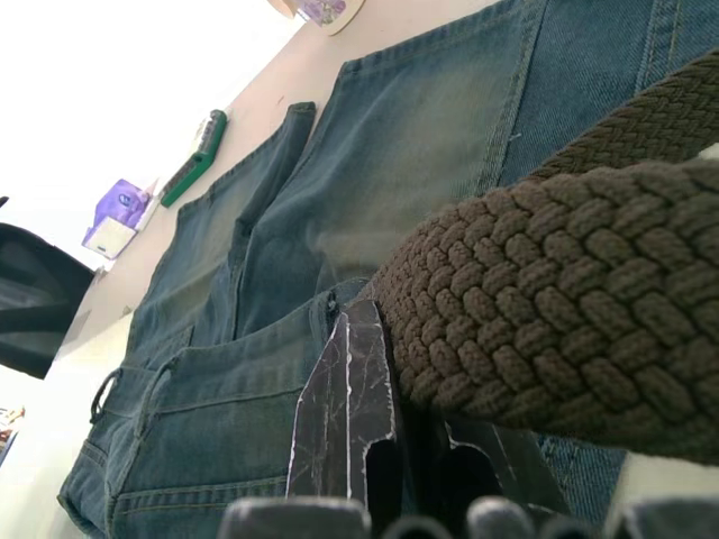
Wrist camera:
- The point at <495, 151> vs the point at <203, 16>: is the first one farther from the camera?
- no
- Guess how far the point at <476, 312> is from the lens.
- 6.0 cm
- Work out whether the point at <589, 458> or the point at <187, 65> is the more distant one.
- the point at <187, 65>
